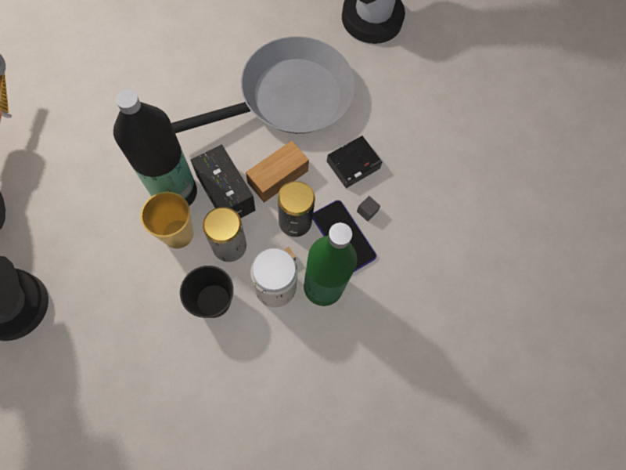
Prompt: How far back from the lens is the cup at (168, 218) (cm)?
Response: 92.0

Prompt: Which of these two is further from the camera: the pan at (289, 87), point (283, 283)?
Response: pan at (289, 87)

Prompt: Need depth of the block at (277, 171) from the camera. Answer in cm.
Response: 93.2

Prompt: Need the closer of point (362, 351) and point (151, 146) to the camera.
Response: point (151, 146)

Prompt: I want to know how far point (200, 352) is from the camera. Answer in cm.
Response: 86.1

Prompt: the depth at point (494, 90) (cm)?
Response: 108.3

